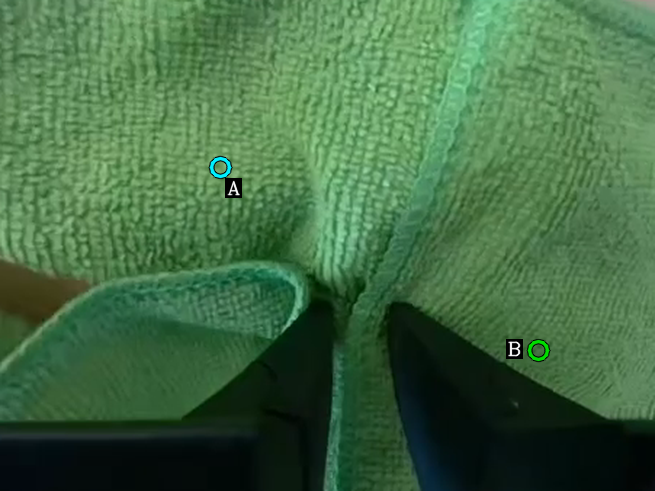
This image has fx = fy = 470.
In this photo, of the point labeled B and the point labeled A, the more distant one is the point labeled B.
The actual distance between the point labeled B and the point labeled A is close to 9.2 cm.
